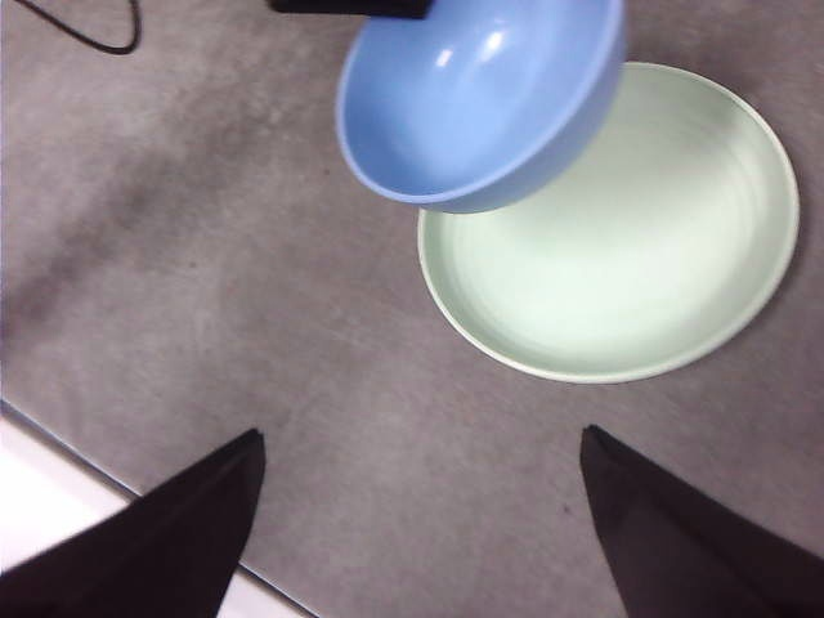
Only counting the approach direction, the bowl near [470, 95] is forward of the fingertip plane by 21.7 cm.
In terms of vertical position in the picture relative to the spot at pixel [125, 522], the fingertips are further up.
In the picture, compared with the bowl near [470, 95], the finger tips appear lower.
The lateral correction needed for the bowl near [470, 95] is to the right.
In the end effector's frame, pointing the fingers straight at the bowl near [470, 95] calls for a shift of 2.5 cm right and 6.5 cm up.
